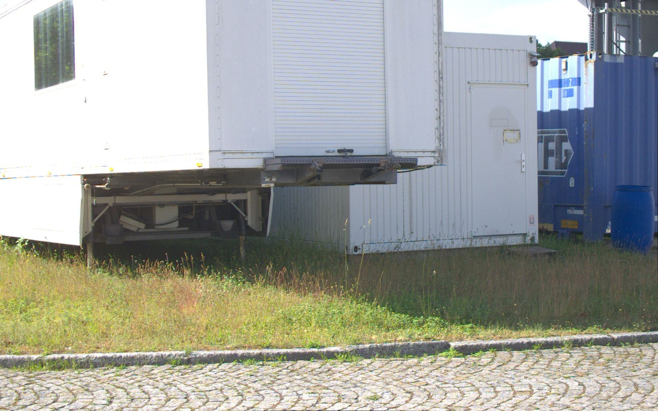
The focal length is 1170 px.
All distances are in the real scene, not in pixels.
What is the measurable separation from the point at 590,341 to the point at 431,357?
1347 mm

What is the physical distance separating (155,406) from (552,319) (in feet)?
13.4

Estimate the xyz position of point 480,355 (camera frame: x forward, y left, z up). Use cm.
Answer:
(926, -121, -120)

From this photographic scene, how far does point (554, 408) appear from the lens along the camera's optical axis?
731 cm

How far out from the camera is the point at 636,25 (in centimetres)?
2460

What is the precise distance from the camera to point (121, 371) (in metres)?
8.90

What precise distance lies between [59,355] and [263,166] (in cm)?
245

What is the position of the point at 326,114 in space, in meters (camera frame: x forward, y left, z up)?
(10.76, 0.00, 0.79)

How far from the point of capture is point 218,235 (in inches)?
582

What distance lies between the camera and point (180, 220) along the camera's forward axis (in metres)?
14.8

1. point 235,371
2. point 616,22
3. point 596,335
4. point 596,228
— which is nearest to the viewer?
point 235,371

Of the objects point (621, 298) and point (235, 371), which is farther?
point (621, 298)

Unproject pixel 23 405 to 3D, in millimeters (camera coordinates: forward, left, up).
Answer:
(7658, 1977, -1324)

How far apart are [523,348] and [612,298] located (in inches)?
85.8

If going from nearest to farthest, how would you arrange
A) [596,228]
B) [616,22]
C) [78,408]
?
[78,408] < [596,228] < [616,22]

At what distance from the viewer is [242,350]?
9.23 metres

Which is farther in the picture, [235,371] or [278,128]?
[278,128]

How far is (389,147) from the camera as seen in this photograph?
1105 centimetres

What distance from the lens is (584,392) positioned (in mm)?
7798

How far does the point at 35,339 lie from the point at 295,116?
297 centimetres

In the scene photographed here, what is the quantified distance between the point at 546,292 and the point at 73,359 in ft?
16.8

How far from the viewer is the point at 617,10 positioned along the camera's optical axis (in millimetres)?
24486

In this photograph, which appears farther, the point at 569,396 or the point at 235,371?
the point at 235,371
